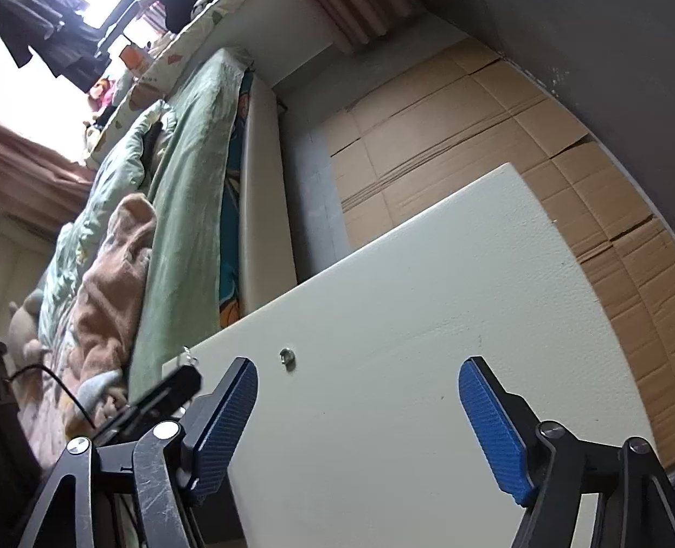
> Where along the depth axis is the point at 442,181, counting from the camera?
77.0 cm.
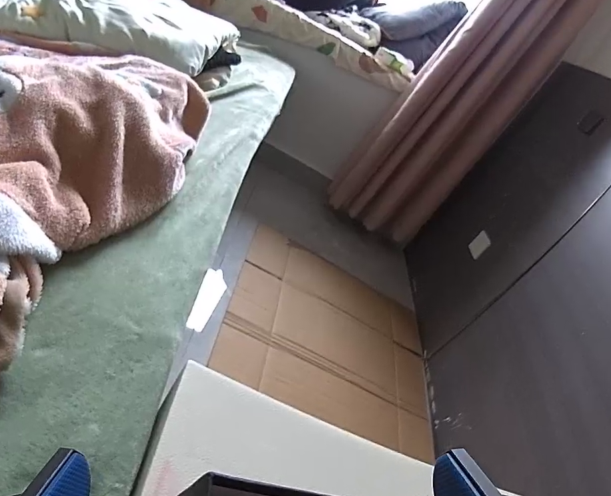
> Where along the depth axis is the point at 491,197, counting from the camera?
142.4 cm.
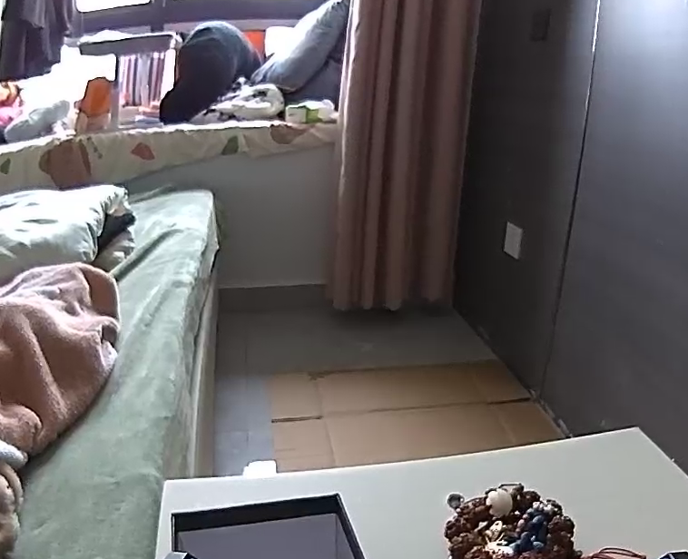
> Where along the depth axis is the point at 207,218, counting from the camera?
134.4 cm.
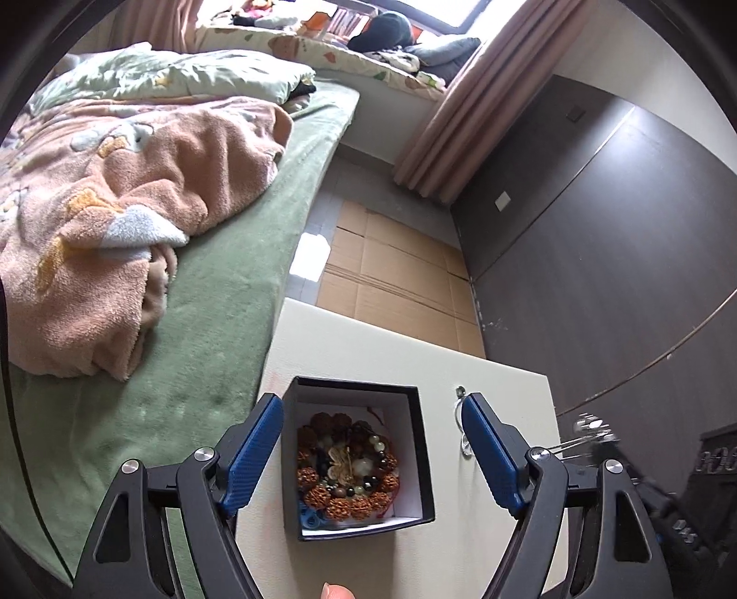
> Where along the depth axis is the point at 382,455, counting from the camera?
20.3 cm.
